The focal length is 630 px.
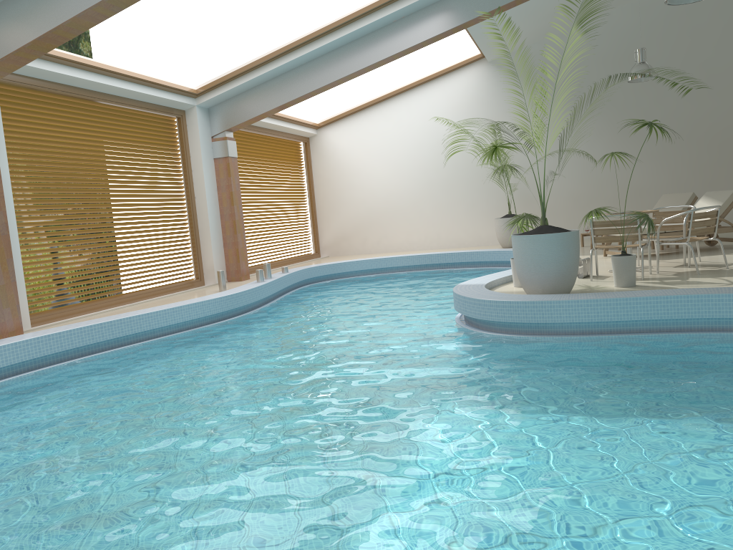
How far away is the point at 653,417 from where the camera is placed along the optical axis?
3.47 m

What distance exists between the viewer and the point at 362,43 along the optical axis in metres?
10.1

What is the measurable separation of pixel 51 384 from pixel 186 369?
45.9 inches

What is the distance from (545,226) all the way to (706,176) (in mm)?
8853

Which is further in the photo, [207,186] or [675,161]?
[675,161]

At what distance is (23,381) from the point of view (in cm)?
583

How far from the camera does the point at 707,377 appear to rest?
161 inches

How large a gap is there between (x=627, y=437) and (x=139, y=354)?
197 inches

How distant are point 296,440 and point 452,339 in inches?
105

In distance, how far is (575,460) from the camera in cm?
301

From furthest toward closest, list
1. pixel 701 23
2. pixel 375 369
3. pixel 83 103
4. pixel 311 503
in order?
pixel 701 23
pixel 83 103
pixel 375 369
pixel 311 503

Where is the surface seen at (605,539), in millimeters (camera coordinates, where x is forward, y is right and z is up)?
(2294, 865, -956)

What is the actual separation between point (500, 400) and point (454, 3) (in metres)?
7.43

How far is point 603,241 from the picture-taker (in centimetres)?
724

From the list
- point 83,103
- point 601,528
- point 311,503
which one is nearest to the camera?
point 601,528

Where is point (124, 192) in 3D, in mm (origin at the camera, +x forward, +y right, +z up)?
(9643, -3681, 1256)

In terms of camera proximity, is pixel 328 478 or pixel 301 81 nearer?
pixel 328 478

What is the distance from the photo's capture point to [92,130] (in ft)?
29.6

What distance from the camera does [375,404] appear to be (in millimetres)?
4168

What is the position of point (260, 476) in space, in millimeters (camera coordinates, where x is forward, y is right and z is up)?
(3146, -527, -998)

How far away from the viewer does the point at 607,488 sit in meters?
2.69

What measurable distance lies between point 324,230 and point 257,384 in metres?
11.2
